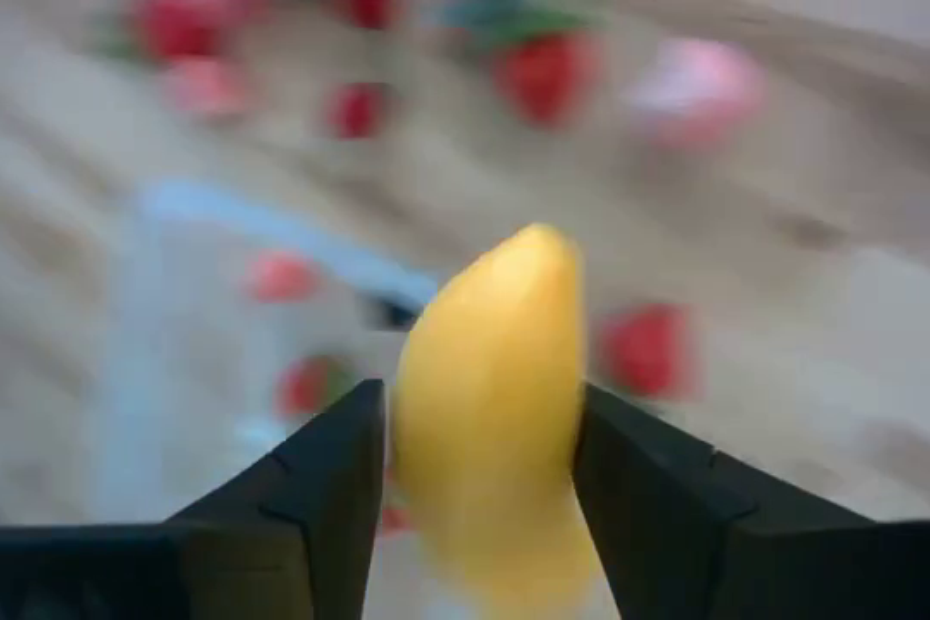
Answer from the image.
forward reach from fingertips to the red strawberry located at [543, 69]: 0.10 metres.
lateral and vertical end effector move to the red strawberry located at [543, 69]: 0.02 metres to the right; 0.07 metres up.
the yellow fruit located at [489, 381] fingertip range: 0.02 metres.
